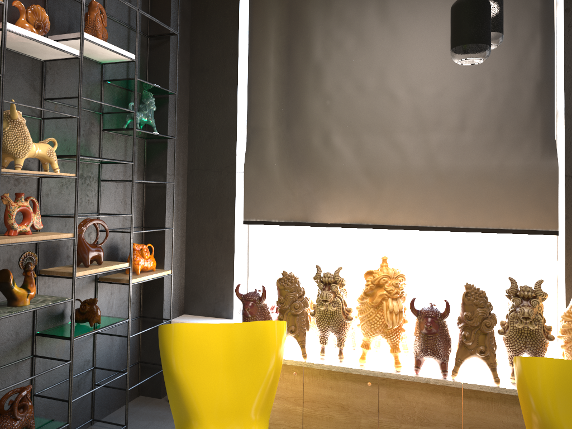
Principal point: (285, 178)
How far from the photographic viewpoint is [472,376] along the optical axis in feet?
9.07

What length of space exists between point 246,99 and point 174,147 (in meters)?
0.72

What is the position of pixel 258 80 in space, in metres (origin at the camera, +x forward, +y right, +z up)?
(3.85, -0.21, 0.76)

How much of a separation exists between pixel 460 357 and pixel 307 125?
1860 millimetres

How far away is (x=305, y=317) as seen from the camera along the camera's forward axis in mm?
3049

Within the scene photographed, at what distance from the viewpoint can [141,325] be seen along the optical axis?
3.75 m

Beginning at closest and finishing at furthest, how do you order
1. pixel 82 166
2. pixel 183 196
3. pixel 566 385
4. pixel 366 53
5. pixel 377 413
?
pixel 566 385, pixel 377 413, pixel 82 166, pixel 366 53, pixel 183 196

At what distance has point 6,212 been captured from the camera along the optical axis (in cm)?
247

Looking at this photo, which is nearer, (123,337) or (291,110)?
(123,337)

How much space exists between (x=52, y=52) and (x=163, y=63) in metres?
1.17

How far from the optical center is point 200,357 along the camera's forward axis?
2.40 metres

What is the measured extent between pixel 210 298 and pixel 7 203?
1.83 meters

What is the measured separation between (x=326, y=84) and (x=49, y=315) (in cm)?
238

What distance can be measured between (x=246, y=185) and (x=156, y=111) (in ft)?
2.91

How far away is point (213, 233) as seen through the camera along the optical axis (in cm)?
392

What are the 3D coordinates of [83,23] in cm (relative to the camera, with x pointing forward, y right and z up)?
(278, -114, 87)

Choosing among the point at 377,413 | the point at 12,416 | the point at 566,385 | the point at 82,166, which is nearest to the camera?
the point at 566,385

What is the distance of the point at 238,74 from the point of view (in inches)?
154

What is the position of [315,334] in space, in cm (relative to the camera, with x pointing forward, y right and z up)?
(344, 20, -109)

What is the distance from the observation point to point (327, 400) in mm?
2945

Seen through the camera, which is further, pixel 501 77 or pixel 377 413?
pixel 501 77

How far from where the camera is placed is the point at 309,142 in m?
3.66

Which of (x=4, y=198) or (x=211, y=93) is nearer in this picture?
(x=4, y=198)
